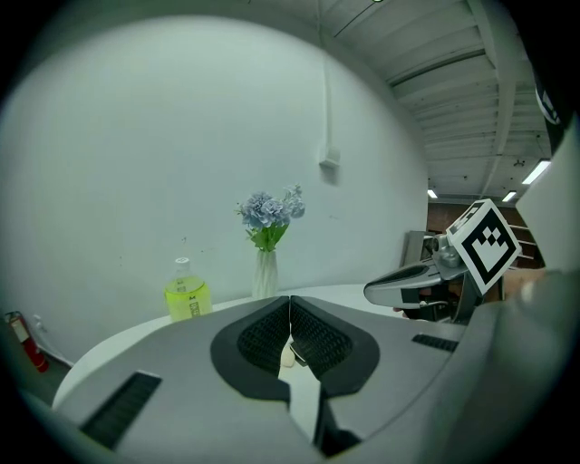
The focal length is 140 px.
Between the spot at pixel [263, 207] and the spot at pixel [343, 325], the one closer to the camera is the spot at pixel [343, 325].
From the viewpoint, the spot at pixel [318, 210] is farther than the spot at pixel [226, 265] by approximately 0.134m.
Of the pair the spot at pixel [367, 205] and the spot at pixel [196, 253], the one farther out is the spot at pixel [367, 205].
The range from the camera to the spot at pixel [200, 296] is 0.251m.
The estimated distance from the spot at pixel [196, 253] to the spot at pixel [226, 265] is 0.110m.
